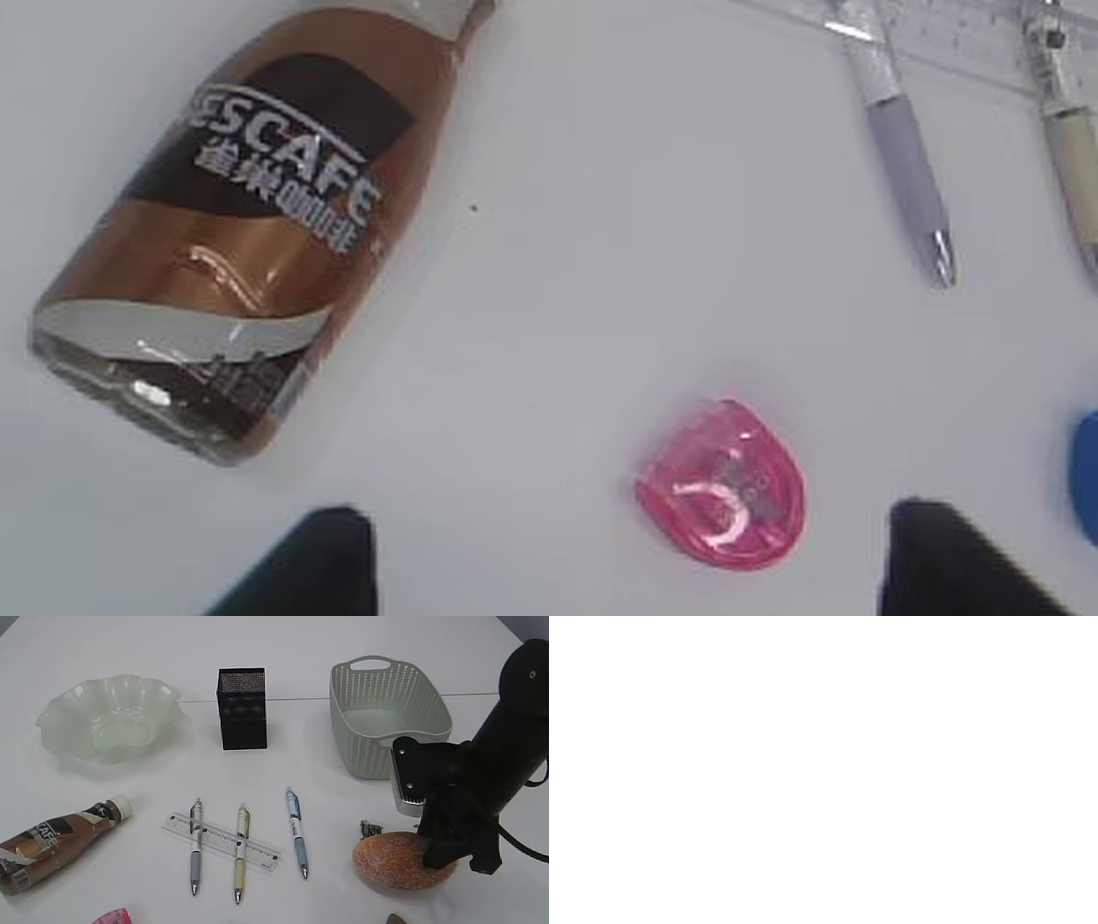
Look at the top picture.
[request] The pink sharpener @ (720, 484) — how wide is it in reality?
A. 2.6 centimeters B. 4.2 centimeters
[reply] B.
